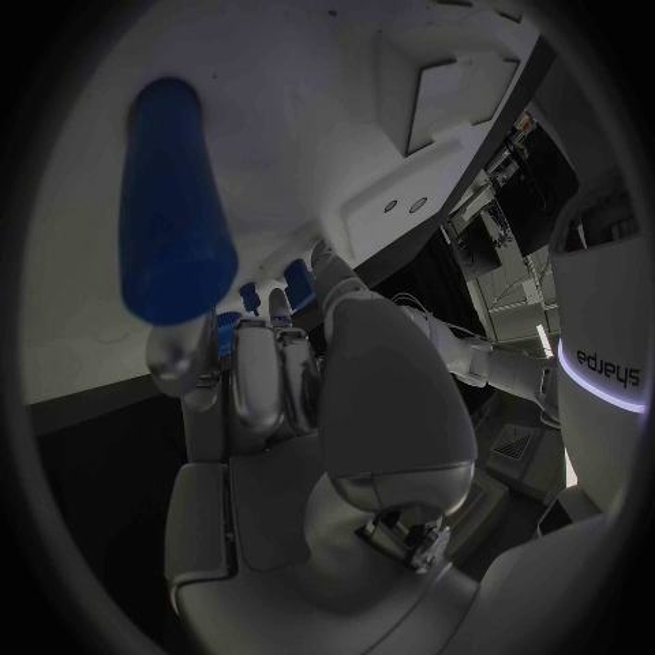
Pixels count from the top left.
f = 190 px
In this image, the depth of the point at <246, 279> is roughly 132 millimetres.
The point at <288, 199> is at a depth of 86 millimetres.
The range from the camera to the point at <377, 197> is 116 millimetres.
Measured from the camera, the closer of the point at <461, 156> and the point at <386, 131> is the point at <386, 131>.
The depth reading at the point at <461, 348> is 395 millimetres.
